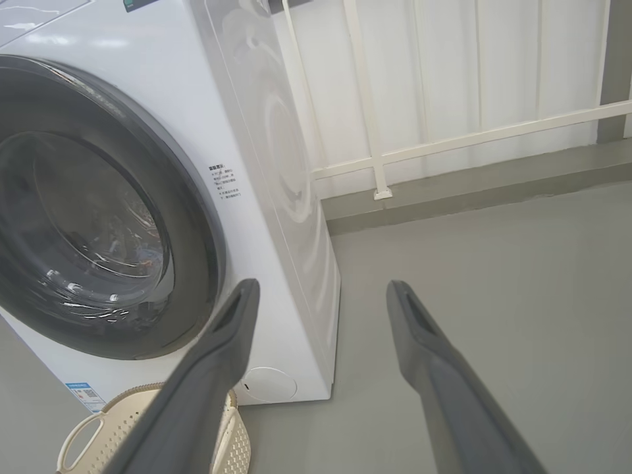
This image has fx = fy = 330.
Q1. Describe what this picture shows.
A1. An open grey gripper points toward a smooth grey floor, with a white front-loading washing machine and a cream basket on the left and a pale railing at the back.

Q2. Estimate depth: the white front-loading washing machine located at (x=262, y=131). Report lengths in cm.
A2. 52.5 cm

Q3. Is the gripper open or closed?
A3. It is open

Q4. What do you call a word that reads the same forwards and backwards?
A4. It is called a palindrome.

Q5. how far away is the spot at (x=309, y=119) from the camera in this shot
Report lengths in cm.
A5. 140.1 cm

Q6. How much distance separates the camera from the low grey kerb located at (x=517, y=177) (cm)?
A6. 124.5 cm

Q7. Checking: how far is the spot at (x=631, y=130) from my camera right now (cm)?
A7. 131.5 cm

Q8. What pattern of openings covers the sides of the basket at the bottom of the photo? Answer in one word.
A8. Holes

